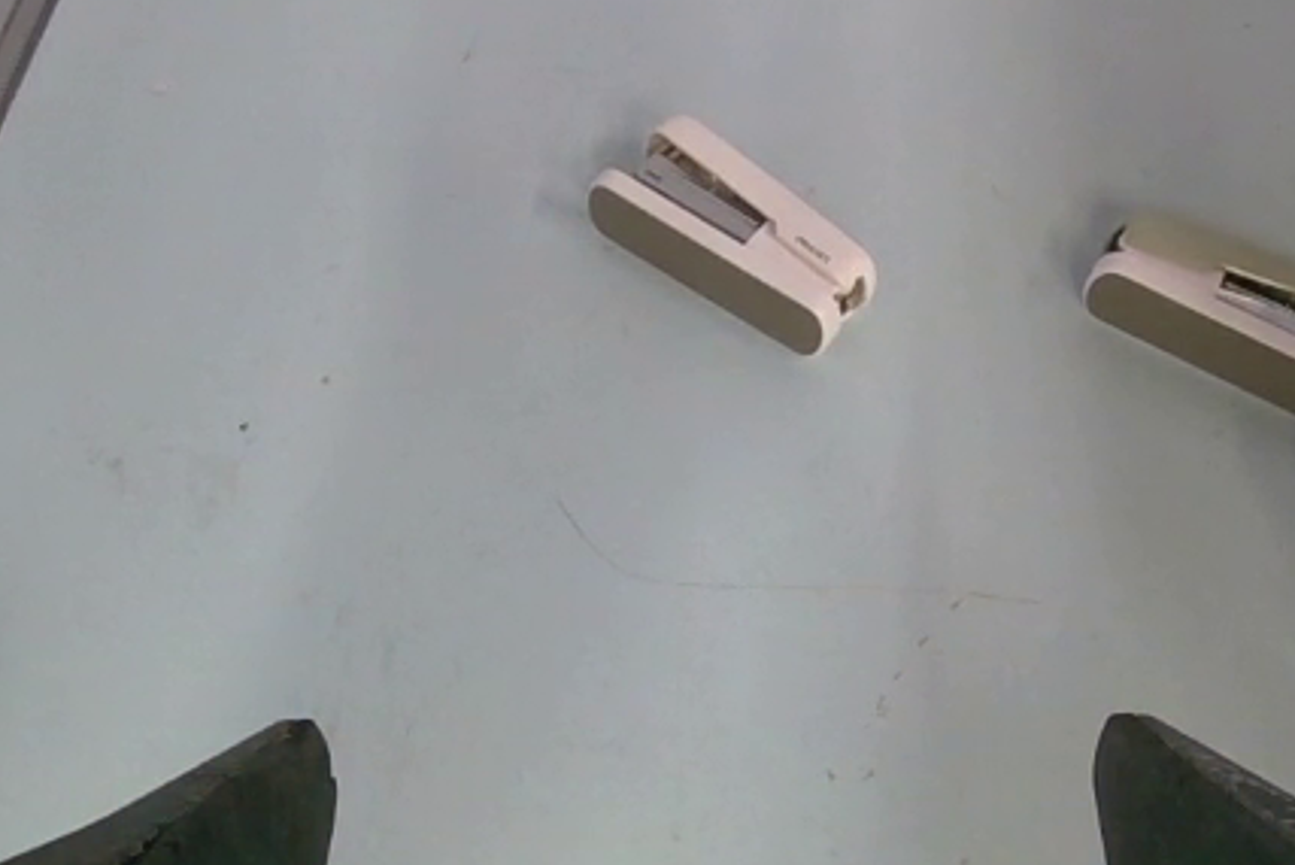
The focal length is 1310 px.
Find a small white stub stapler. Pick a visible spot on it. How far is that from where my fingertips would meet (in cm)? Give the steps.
Where the fingertips would meet: at (712, 741), depth ≈ 14.9 cm
Small white stub stapler: at (702, 217), depth ≈ 47.1 cm
Ahead = object depth − fingertip depth = 47.1 − 14.9 = 32.2 cm
Right of the fingertips ≈ -0.9 cm
Down from the fingertips ≈ -15.1 cm
Distance = √(ahead² + right² + down²) = √(32.2² + (-0.9)² + (-15.1)²) = 35.6 cm
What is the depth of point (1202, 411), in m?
0.484
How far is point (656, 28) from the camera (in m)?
0.542
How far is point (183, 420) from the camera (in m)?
0.440
